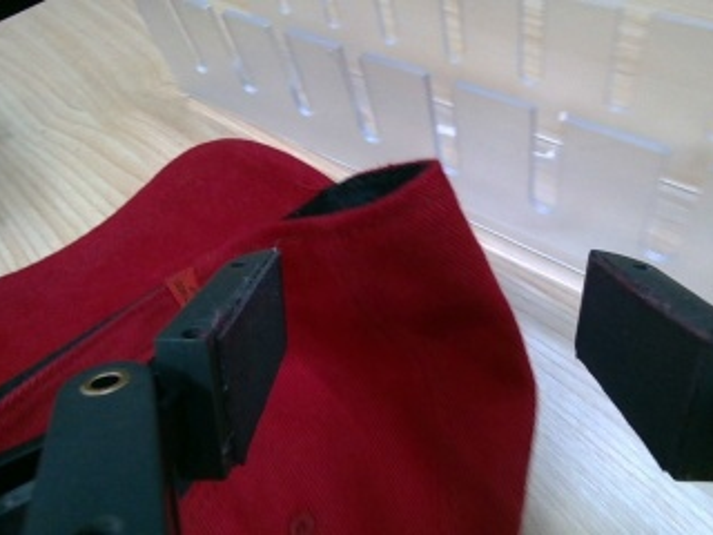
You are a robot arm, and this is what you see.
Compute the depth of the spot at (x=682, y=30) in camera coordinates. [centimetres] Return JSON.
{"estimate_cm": 15.9}
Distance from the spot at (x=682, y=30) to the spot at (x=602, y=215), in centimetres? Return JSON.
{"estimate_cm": 7.4}
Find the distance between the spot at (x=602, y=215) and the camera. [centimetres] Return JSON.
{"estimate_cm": 15.1}
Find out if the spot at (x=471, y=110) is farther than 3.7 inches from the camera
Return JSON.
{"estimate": true}
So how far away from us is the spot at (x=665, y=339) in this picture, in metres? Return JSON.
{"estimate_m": 0.071}
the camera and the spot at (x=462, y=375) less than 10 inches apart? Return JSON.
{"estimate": true}
